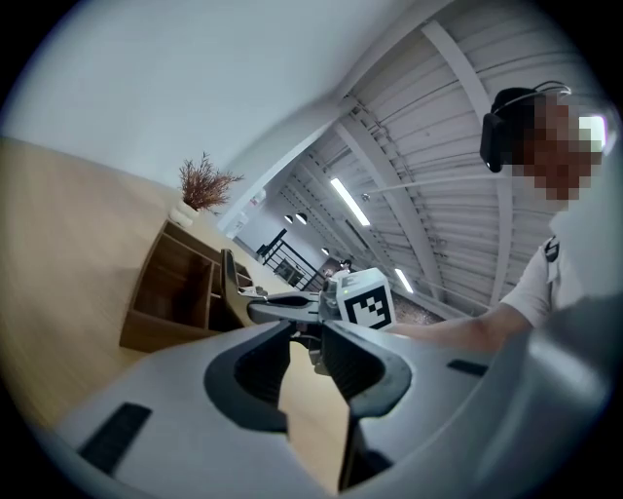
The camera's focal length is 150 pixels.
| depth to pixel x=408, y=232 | 2.34 m |
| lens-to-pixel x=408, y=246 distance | 3.28 m |
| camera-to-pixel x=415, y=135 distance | 1.29 m |
